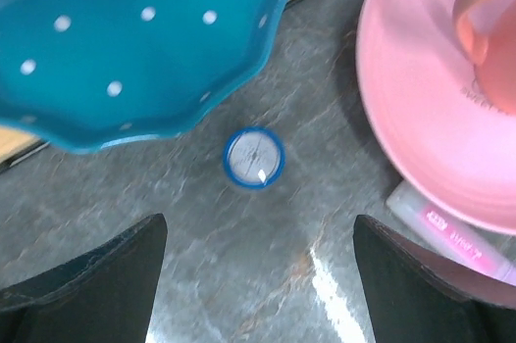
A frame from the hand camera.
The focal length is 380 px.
Estimate from the photo: is the pink plate at column 423, row 130 within 20 centimeters of the gripper's fingertips in a straight line? (yes/no) yes
The small blue cap at column 254, row 157 is the destination. Which way should the pink plate at column 423, row 130 be pushed: left or right? left
Horizontally in the image, which side of the gripper is the teal dotted plate at column 119, row 32 on? left
If we drive the gripper forward 7 centimeters, do the fingertips stop short of the point where they'd be even with the teal dotted plate at column 119, row 32? (yes/no) yes
To get the pink plate at column 423, row 130 onto the teal dotted plate at column 119, row 32, is the required image direction down or up? up
Judging by the image, which way, down or up, should the small blue cap at column 254, row 157 go to reach the teal dotted plate at column 119, row 32? up
